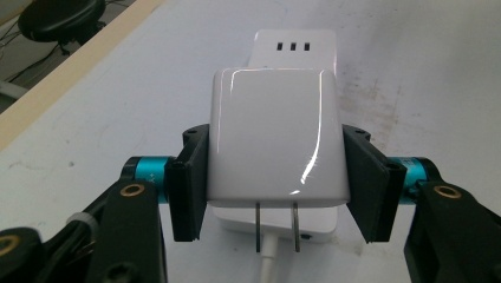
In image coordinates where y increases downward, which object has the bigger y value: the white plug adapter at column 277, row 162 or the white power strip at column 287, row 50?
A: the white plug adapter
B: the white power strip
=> A: the white plug adapter
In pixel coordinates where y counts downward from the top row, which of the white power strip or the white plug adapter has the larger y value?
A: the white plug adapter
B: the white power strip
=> A: the white plug adapter
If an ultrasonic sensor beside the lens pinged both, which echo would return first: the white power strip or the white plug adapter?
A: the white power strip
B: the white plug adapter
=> B: the white plug adapter
